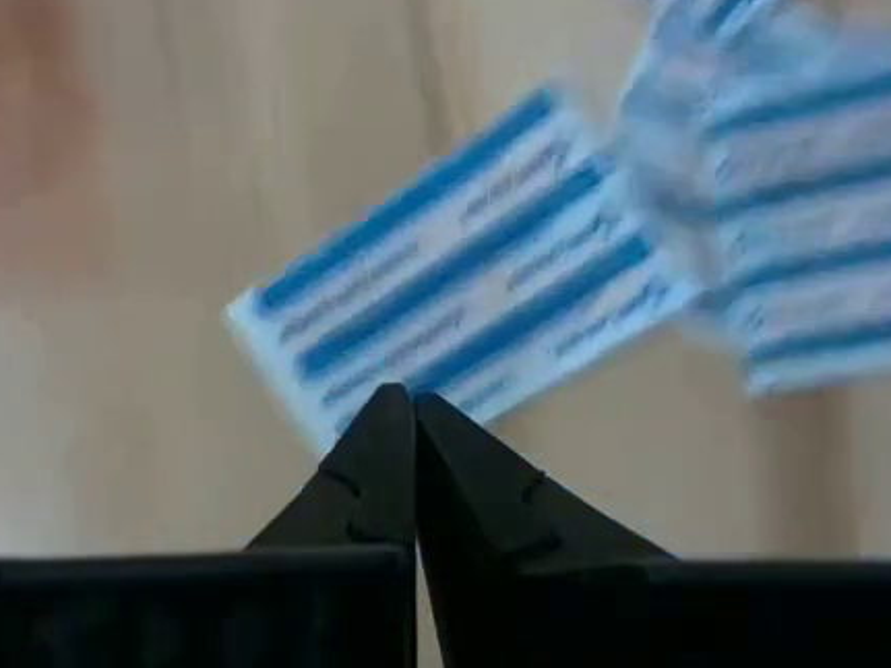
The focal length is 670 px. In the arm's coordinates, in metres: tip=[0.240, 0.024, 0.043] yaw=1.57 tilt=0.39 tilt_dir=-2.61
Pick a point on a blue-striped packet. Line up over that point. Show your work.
Blue-striped packet: at (501, 274)
Spot straight below the gripper: (441, 383)
Error right in the image ≈ 0.013 m
Error up in the image ≈ 0.025 m
Image right, in the arm's axes = (cos(yaw), sin(yaw)) = (cos(1.57), sin(1.57)) = (0.001, 1.000)
Image up, in the arm's axes = (-sin(yaw), cos(yaw)) = (-1.000, 0.001)
Move = error right × image right + error up × image up = 0.013 × (0.001, 1.000) + 0.025 × (-1.000, 0.001) = (-0.025, 0.013) m
New position = tip + move = (0.240, 0.024) + (-0.025, 0.013) = (0.215, 0.037) m
Length of the move = √((-0.025)² + 0.013²) = 0.028 m
Already lined up (within 0.02 m)? 0.028 ≥ 0.02, so no
